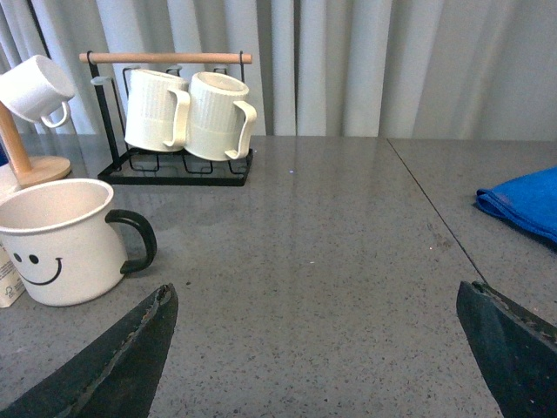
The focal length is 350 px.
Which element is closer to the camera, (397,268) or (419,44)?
(397,268)

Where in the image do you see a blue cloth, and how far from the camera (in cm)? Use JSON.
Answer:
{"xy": [527, 205], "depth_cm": 42.4}

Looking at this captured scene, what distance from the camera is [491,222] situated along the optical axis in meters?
0.436

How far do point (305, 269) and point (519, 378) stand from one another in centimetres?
28.1

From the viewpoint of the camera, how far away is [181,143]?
47.2cm

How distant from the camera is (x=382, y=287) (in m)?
0.331

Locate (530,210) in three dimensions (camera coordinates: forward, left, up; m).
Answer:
(0.417, -0.305, 0.004)

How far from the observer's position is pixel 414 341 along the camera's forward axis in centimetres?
27.6

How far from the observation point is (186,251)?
1.253ft

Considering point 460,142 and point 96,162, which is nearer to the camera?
point 96,162

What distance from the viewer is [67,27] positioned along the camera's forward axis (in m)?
0.657

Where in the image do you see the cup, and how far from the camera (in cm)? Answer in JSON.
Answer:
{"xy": [61, 239], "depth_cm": 26.9}

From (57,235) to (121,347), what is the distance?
0.780 ft

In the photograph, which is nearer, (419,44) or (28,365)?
(28,365)

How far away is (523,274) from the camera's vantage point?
0.348m

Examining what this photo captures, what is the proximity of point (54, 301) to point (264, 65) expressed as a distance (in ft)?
1.882

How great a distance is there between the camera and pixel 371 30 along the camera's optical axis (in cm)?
63.5

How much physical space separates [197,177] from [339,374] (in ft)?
1.216

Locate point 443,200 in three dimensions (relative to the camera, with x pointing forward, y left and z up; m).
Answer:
(0.488, -0.233, 0.018)
